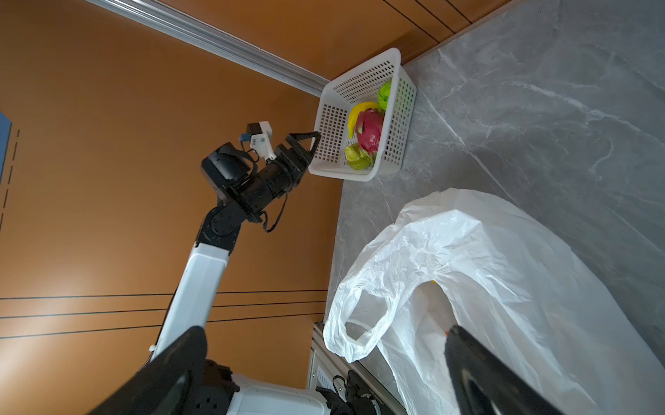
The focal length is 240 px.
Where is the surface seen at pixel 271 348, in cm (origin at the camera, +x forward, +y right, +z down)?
(75.2, -19.0, 40.5)

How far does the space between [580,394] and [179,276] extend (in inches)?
28.21

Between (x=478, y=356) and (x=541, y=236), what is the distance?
234mm

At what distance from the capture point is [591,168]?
1.010 ft

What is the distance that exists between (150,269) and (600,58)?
88.6 cm

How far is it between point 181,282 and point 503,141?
544mm

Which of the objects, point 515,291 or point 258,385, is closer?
point 515,291

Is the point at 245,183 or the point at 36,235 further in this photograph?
the point at 36,235

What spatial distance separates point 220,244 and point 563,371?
1.351 feet

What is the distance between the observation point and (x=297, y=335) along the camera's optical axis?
0.80 metres

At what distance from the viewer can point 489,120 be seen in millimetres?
418

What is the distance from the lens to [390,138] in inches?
20.26

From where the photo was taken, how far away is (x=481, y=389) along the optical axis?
0.08m

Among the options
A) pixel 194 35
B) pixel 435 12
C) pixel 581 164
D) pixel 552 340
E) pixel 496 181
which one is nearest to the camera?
pixel 552 340

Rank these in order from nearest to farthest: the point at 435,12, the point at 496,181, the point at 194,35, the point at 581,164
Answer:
1. the point at 581,164
2. the point at 496,181
3. the point at 435,12
4. the point at 194,35

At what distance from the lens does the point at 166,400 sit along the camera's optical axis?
0.248 feet

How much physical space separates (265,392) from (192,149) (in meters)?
0.54

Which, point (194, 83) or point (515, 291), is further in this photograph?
point (194, 83)

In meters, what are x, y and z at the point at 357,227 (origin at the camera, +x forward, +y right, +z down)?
(0.693, 0.071, 0.051)

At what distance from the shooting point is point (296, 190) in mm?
769

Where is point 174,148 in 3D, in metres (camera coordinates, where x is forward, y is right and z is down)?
(0.594, -0.398, -0.139)

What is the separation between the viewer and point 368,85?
0.66 m

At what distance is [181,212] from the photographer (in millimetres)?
610
